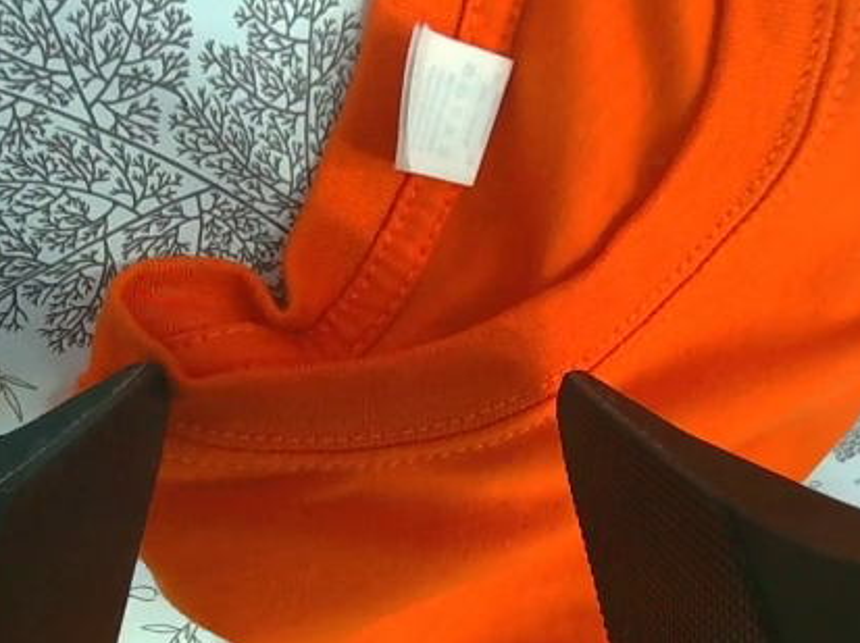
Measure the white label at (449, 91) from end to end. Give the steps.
Physical size ≈ 2.5 cm
Edges: (423, 175), (464, 44)
Apparent size = sqrt((464 - 423)^2 + (175 - 44)^2) = 137 px
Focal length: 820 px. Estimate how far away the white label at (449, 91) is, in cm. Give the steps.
Distance from the camera = focal length * physical size / apparent size = 820 * 2.5 / 137 = 15.0 cm
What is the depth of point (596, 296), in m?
0.154
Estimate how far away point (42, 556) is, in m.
0.095
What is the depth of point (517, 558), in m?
0.168
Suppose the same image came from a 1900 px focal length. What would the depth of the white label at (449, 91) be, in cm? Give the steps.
Distance from the camera = focal length * physical size / apparent size = 1900 * 2.5 / 137 = 34.7 cm
